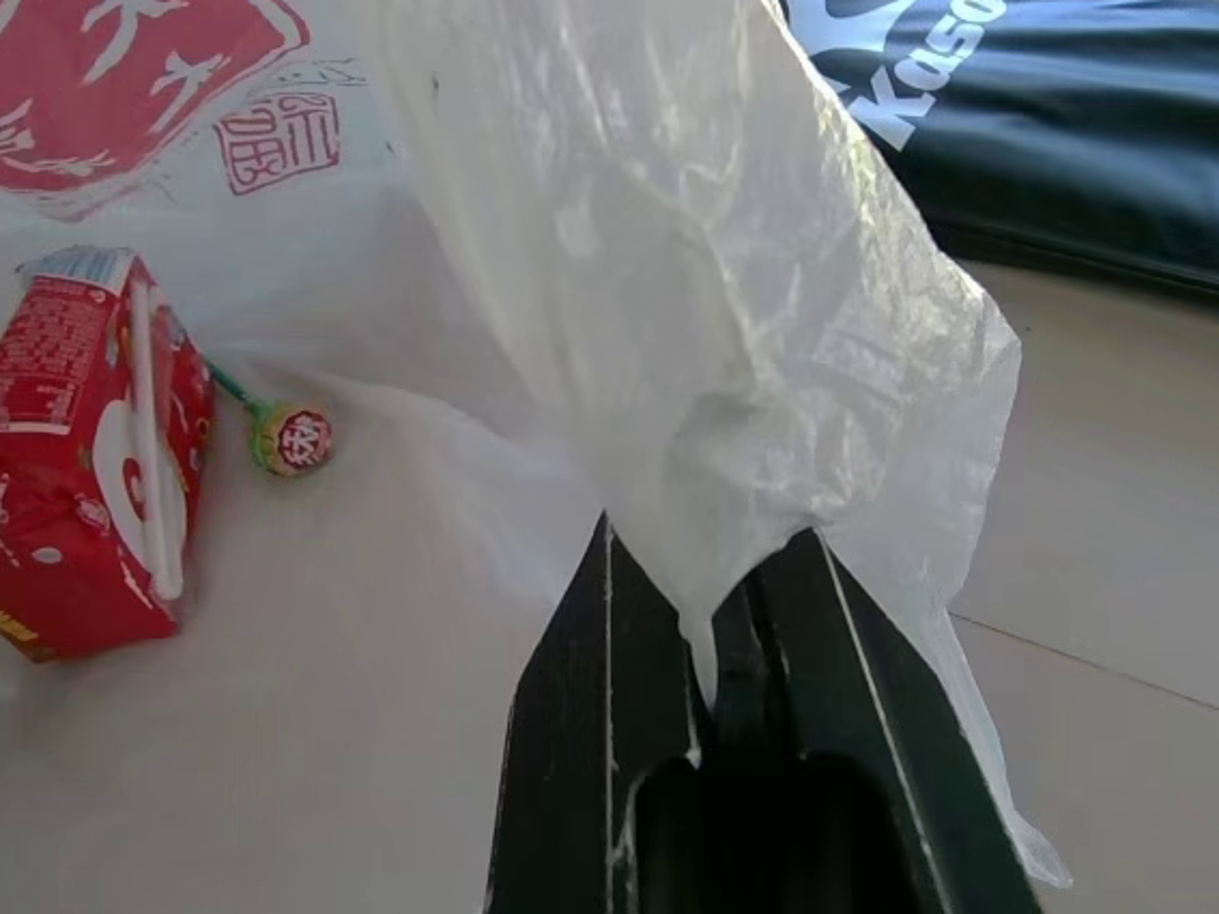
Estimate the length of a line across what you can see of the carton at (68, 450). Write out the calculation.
Actual span ≈ 11.4 cm
Endpoints: (31, 660), (104, 249)
Apparent span = sqrt((104 - 31)^2 + (660 - 249)^2) = 417 px
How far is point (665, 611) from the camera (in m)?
0.067
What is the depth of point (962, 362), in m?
0.114
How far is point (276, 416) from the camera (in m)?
0.256
